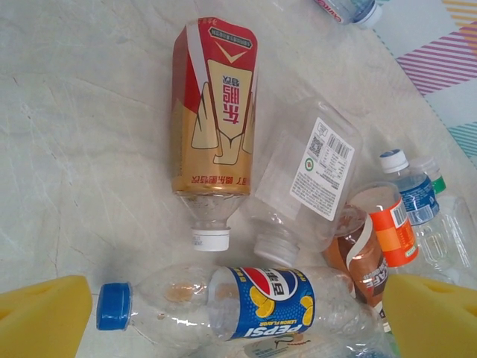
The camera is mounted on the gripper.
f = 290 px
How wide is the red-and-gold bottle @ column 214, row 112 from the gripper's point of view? Edge to edge, the red-and-gold bottle @ column 214, row 112 spans 6.7 centimetres.
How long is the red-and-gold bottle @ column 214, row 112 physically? The object referred to as the red-and-gold bottle @ column 214, row 112 is roughly 18.0 centimetres long.
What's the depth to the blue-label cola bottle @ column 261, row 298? The blue-label cola bottle @ column 261, row 298 is at a depth of 22.9 centimetres.
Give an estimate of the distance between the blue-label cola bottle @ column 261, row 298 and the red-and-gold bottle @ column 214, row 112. The segment joining the blue-label cola bottle @ column 261, row 298 and the red-and-gold bottle @ column 214, row 112 has a length of 14.8 centimetres.
